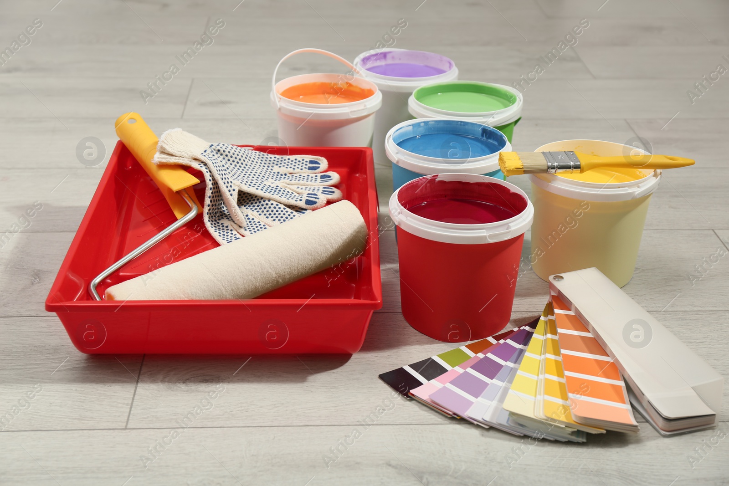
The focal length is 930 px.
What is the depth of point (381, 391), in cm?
82.0
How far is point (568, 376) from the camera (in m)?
0.780
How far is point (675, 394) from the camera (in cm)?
77.3
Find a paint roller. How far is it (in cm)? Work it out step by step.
Position in the image: (245, 253)
Endpoints: (94, 280), (365, 240)
Apparent size = sqrt((365 - 94)^2 + (280 - 240)^2) = 274 px
True size: about 25.1 cm
Depth = focal length * true size / apparent size = 930 * 25.1 / 274 = 85.2 cm
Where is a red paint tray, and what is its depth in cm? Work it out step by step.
Position in the image: (211, 322)
Endpoints: (57, 275), (377, 278)
Apparent size = sqrt((377 - 57)^2 + (278 - 275)^2) = 320 px
True size: about 28.5 cm
Depth = focal length * true size / apparent size = 930 * 28.5 / 320 = 82.8 cm
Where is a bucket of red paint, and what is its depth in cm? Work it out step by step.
Position in the image: (459, 252)
Endpoints: (455, 341), (464, 173)
Apparent size = sqrt((464 - 455)^2 + (341 - 173)^2) = 168 px
True size: about 15.3 cm
Depth = focal length * true size / apparent size = 930 * 15.3 / 168 = 84.7 cm
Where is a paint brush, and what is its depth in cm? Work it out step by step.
Position in the image: (580, 161)
Endpoints: (499, 161), (692, 161)
Apparent size = 692 - 499 = 193 px
True size: about 18.4 cm
Depth = focal length * true size / apparent size = 930 * 18.4 / 193 = 88.7 cm
